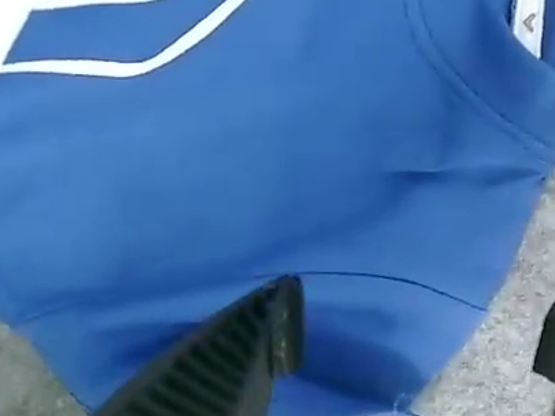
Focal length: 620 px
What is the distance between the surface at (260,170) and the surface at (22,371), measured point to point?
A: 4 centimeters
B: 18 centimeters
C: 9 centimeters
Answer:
C
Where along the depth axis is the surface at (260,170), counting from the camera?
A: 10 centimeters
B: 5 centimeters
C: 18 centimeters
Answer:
C
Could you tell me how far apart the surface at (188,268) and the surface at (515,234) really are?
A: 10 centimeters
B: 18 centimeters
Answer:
A
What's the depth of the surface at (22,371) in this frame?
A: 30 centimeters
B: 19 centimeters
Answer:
B
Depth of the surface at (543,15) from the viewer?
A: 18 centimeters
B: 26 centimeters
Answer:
A
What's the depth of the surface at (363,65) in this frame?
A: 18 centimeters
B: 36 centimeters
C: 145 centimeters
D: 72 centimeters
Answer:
A
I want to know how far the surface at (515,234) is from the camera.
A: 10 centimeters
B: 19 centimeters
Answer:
B
